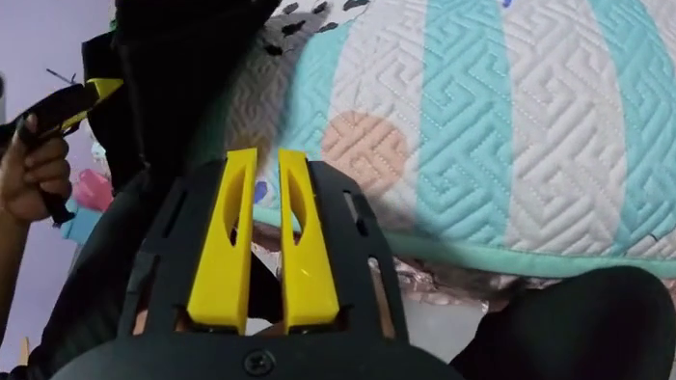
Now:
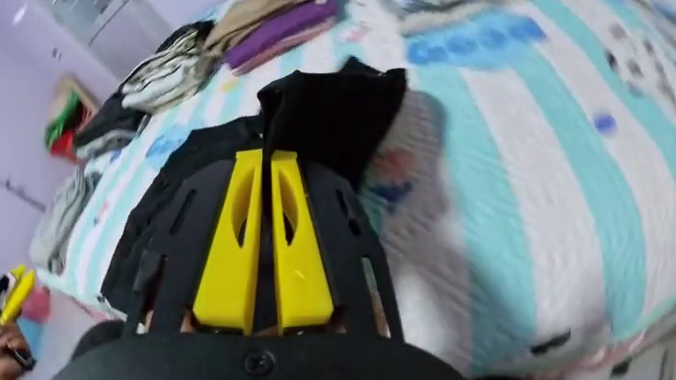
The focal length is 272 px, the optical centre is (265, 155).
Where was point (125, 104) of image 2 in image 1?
out of view
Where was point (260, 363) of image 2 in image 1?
on the gripper
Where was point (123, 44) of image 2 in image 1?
out of view
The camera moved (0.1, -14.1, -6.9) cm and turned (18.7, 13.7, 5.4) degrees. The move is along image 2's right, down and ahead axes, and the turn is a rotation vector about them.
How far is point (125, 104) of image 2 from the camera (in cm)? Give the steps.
Same point in image 1: out of view, so can't triangulate
Depth ~ 93.8 cm
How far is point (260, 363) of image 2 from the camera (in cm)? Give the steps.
Same point in image 1: it moves with the camera, so can't triangulate
Depth ~ 4.7 cm
